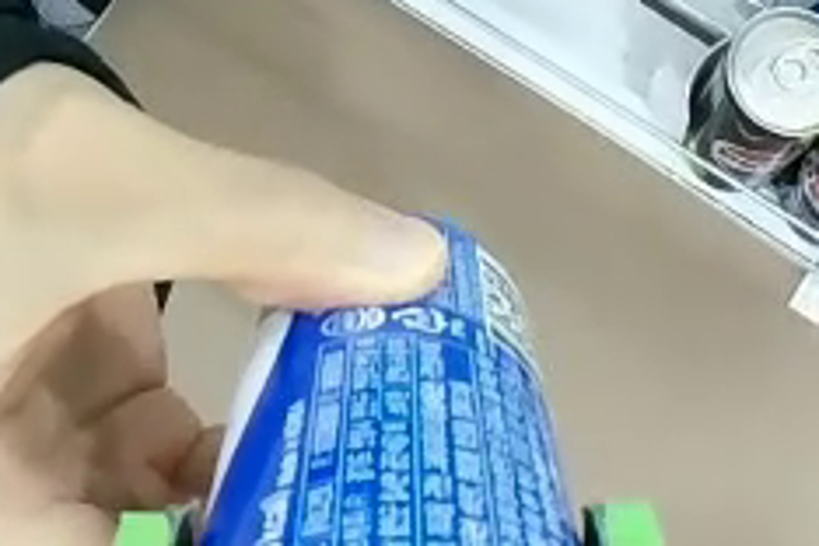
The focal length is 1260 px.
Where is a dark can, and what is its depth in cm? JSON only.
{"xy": [775, 89], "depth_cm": 46.9}
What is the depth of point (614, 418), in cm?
56.8
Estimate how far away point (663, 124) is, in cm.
58.7
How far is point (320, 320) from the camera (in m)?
0.187
